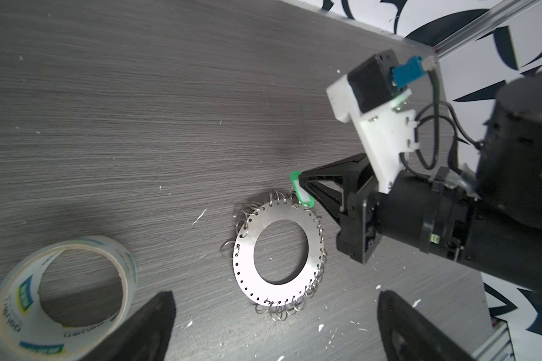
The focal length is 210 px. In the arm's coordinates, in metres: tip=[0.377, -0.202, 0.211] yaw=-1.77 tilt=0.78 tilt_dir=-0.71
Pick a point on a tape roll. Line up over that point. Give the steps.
Tape roll: at (37, 339)
Spot straight below the gripper: (203, 256)
Offset right in the picture: about -0.131 m
Offset up in the picture: about -0.050 m
Picture right, in the arm's axes = (cos(yaw), sin(yaw)) = (cos(-1.77), sin(-1.77)) = (-0.198, -0.980)
Picture up, in the arm's axes = (-sin(yaw), cos(yaw)) = (0.980, -0.198)
Move = offset right * picture right + offset up * picture up = -0.131 * (-0.198, -0.980) + (-0.050) * (0.980, -0.198) = (-0.023, 0.138) m
Goal = tip + move = (0.377, -0.202) + (-0.023, 0.138) = (0.354, -0.064) m
Length of the move = sqrt((-0.023)^2 + 0.138^2) = 0.140 m
Lined up to begin with (within 0.02 m)? 0.140 >= 0.02, so no
